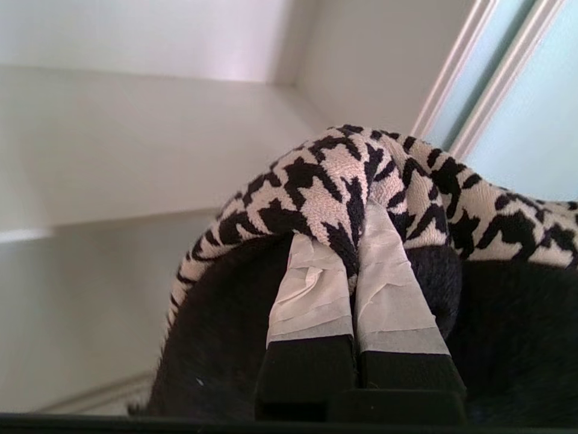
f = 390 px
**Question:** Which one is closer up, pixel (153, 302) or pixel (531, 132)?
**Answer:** pixel (531, 132)

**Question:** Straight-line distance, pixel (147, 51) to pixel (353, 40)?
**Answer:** about 43 centimeters

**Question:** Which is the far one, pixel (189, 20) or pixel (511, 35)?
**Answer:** pixel (189, 20)

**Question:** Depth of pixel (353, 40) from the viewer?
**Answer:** about 83 centimeters

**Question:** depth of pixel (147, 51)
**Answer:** about 85 centimeters

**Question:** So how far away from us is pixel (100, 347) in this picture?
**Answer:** about 90 centimeters

